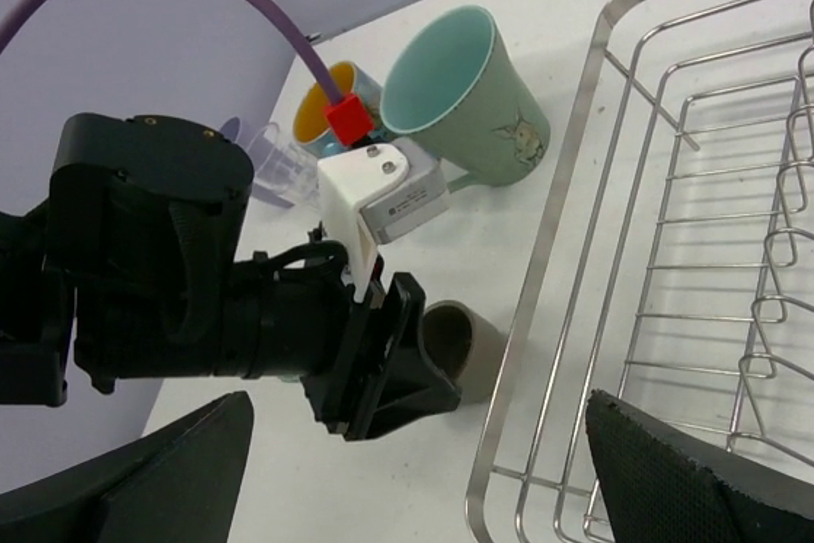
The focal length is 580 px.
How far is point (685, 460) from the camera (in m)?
0.09
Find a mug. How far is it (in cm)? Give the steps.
Position in the image: (427, 96)
Edges: (418, 33), (500, 186)
Span in the image = √((500 − 418)² + (186 − 33)²) = 174 px
Physical span ≈ 13.3 cm
Distance = focal length × physical span ÷ span in the image = 580 × 13.3 ÷ 174 = 44.3 cm
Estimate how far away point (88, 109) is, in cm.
72.1
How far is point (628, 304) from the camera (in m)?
0.37
